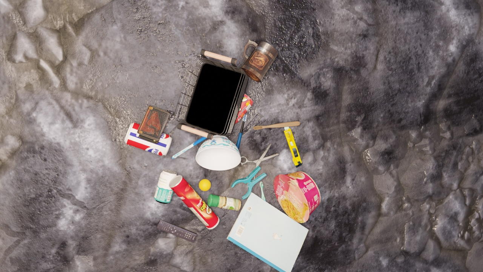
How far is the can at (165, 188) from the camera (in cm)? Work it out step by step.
Edges: (170, 170), (161, 202)
Actual span ≈ 10.9 cm
Apparent span = √((170 - 161)² + (202 - 170)²) = 33 px
Focal length ≈ 350 px
Distance = focal length · actual span / apparent span = 350 · 10.9 / 33 = 115.6 cm
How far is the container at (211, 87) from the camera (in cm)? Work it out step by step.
Edges: (223, 55), (199, 129)
Actual span ≈ 23.8 cm
Apparent span = √((223 - 199)² + (129 - 55)²) = 78 px
Distance = focal length · actual span / apparent span = 350 · 23.8 / 78 = 106.8 cm
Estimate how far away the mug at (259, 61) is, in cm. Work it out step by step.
Edges: (267, 43), (247, 75)
Actual span ≈ 12.5 cm
Apparent span = √((267 - 247)² + (75 - 43)²) = 38 px
Distance = focal length · actual span / apparent span = 350 · 12.5 / 38 = 115.1 cm
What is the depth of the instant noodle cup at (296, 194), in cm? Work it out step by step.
Edges: (298, 171), (298, 222)
Actual span ≈ 17.5 cm
Apparent span = 222 - 171 = 51 px
Distance = focal length · actual span / apparent span = 350 · 17.5 / 51 = 120.1 cm
